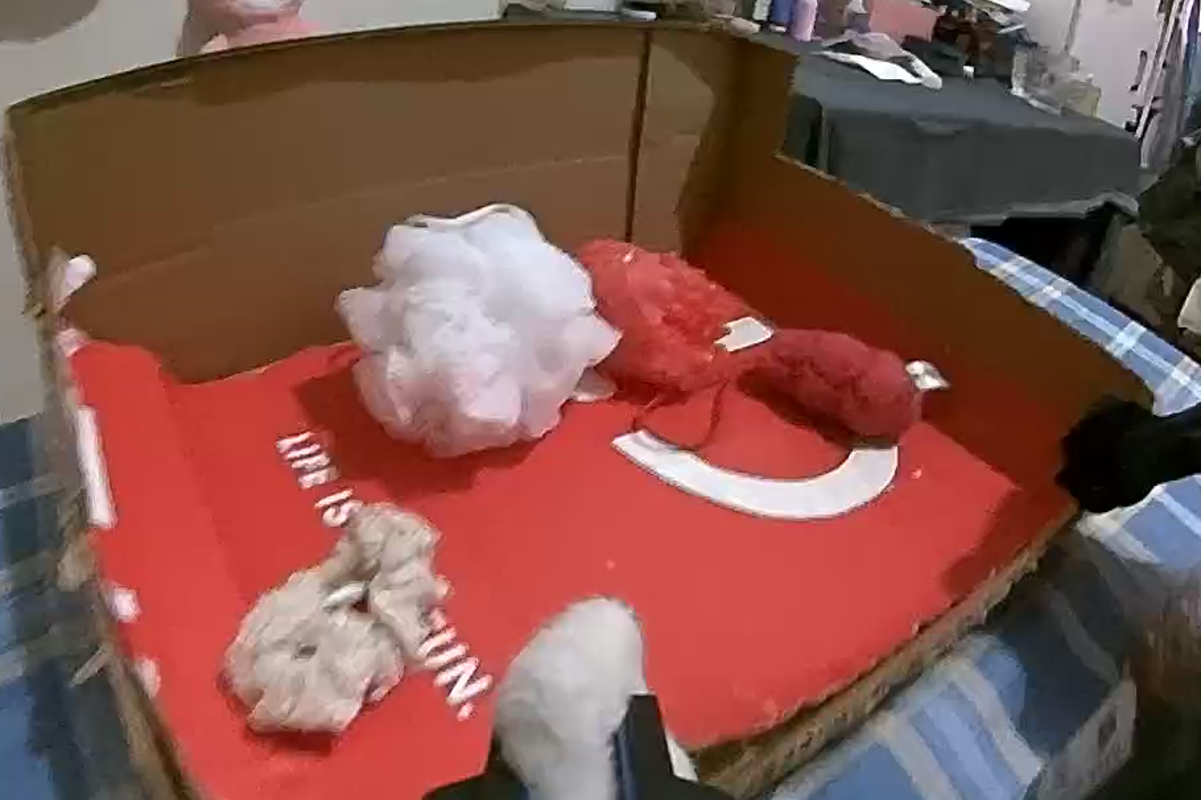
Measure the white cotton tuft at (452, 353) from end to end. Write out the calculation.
Actual span ~ 8.8 cm
Endpoints: (392, 432), (542, 237)
Apparent span = sqrt((542 - 392)**2 + (432 - 237)**2) = 246 px
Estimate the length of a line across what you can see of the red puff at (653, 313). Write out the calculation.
Actual span ~ 5.8 cm
Endpoints: (634, 386), (670, 254)
Apparent span = sqrt((670 - 634)**2 + (386 - 254)**2) = 137 px
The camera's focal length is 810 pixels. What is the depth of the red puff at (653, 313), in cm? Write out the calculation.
Depth = focal length * actual span / apparent span = 810 * 5.8 / 137 = 34.3 cm
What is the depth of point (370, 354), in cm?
27.5
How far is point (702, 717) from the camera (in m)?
0.217
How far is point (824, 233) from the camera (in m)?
0.381
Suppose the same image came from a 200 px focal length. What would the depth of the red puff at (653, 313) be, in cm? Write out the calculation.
Depth = focal length * actual span / apparent span = 200 * 5.8 / 137 = 8.5 cm
